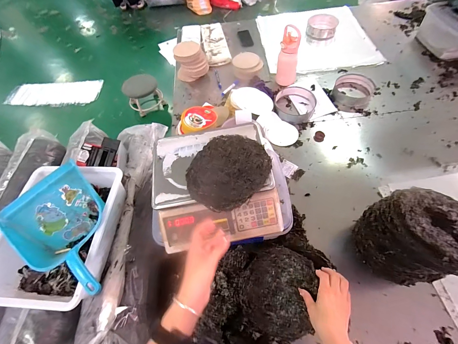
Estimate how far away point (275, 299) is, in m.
0.547
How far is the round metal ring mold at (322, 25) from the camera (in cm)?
140.4
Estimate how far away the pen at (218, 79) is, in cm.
121.7
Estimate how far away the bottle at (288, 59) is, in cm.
109.6
